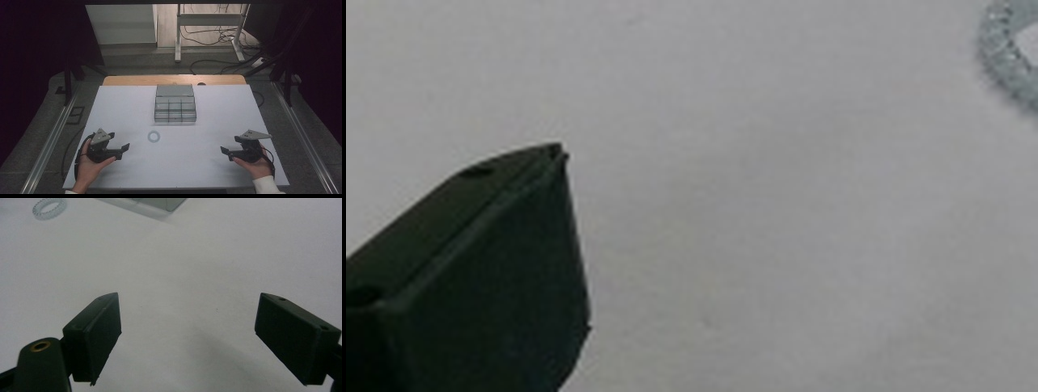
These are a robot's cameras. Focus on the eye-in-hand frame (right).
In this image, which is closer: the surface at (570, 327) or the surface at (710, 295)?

The surface at (570, 327) is in front.

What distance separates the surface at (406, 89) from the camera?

Estimated at 21.6 cm.

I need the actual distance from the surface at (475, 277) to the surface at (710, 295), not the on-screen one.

Straight line: 9.4 cm.

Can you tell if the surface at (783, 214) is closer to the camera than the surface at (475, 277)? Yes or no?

No.

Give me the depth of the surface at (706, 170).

Depth: 19.3 cm.

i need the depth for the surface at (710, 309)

About 17.0 cm from the camera.

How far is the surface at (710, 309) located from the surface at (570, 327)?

It comes to 7.2 cm.

